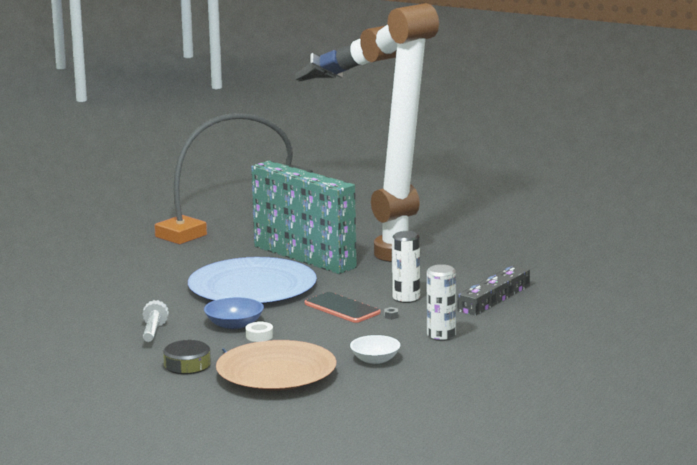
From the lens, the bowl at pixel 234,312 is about 3.6 m away.
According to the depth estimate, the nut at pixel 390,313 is 3.6 m from the camera.
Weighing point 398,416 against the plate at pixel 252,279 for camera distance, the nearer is point 398,416.
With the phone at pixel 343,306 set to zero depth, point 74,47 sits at 1.4 m.
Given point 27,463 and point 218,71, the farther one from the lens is point 218,71.
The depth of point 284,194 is 3.9 m.
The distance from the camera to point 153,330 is 3.5 m.
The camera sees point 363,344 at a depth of 3.4 m.
